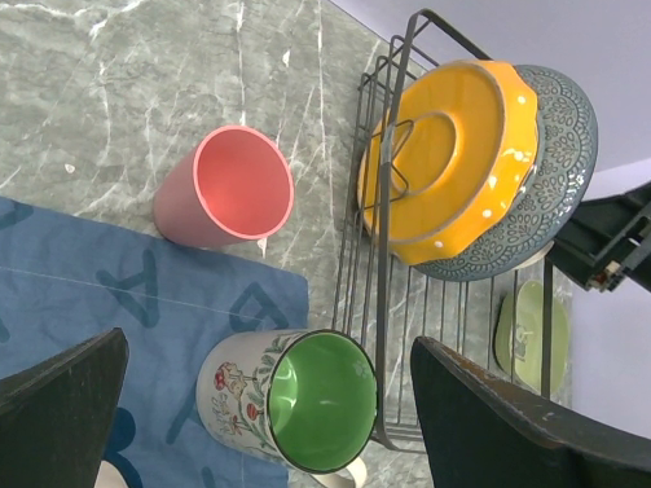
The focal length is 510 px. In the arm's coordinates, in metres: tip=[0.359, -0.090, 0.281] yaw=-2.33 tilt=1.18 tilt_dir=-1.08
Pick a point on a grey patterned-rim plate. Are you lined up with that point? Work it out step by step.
Grey patterned-rim plate: at (557, 187)
Where the gripper would land if lowered vertically: (55, 361)
Offset right in the picture ≈ 0.319 m
Offset up in the picture ≈ 0.143 m
Picture right, in the arm's axes = (cos(yaw), sin(yaw)) = (cos(-2.33), sin(-2.33)) = (-0.688, -0.725)
Picture up, in the arm's axes = (-sin(yaw), cos(yaw)) = (0.725, -0.688)
Move = offset right · picture right + offset up · picture up = 0.319 · (-0.688, -0.725) + 0.143 · (0.725, -0.688) = (-0.116, -0.330) m
New position = tip + move = (0.359, -0.090) + (-0.116, -0.330) = (0.243, -0.420) m
Distance to move = √((-0.116)² + (-0.330)²) = 0.350 m
Lined up (within 0.02 m)? 0.350 ≥ 0.02, so no
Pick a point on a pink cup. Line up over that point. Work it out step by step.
Pink cup: at (229, 193)
Where the gripper would land if lowered vertically: (55, 361)
Offset right in the picture ≈ 0.110 m
Offset up in the picture ≈ 0.136 m
Picture right, in the arm's axes = (cos(yaw), sin(yaw)) = (cos(-2.33), sin(-2.33)) = (-0.688, -0.725)
Picture up, in the arm's axes = (-sin(yaw), cos(yaw)) = (0.725, -0.688)
Move = offset right · picture right + offset up · picture up = 0.110 · (-0.688, -0.725) + 0.136 · (0.725, -0.688) = (0.023, -0.173) m
New position = tip + move = (0.359, -0.090) + (0.023, -0.173) = (0.382, -0.263) m
Distance to move = √(0.023² + (-0.173)²) = 0.175 m
Lined up before moving (within 0.02 m)? 0.175 ≥ 0.02, so no
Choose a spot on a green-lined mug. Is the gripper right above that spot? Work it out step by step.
Green-lined mug: at (286, 398)
Where the gripper would land if lowered vertically: (55, 361)
Offset right in the picture ≈ 0.190 m
Offset up in the picture ≈ -0.026 m
Picture right, in the arm's axes = (cos(yaw), sin(yaw)) = (cos(-2.33), sin(-2.33)) = (-0.688, -0.725)
Picture up, in the arm's axes = (-sin(yaw), cos(yaw)) = (0.725, -0.688)
Move = offset right · picture right + offset up · picture up = 0.190 · (-0.688, -0.725) + (-0.026) · (0.725, -0.688) = (-0.150, -0.120) m
New position = tip + move = (0.359, -0.090) + (-0.150, -0.120) = (0.209, -0.210) m
Distance to move = √((-0.150)² + (-0.120)²) = 0.192 m
Lined up (within 0.02 m)? 0.192 ≥ 0.02, so no
